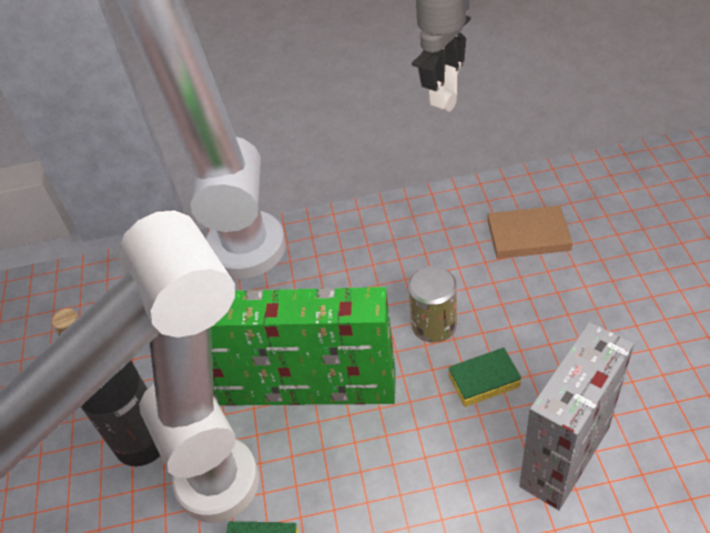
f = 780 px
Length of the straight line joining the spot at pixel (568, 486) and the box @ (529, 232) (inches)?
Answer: 18.9 inches.
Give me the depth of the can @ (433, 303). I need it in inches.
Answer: 46.1 inches.
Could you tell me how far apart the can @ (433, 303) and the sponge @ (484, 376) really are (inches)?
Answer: 5.3 inches.
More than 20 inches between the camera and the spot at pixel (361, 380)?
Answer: Yes.
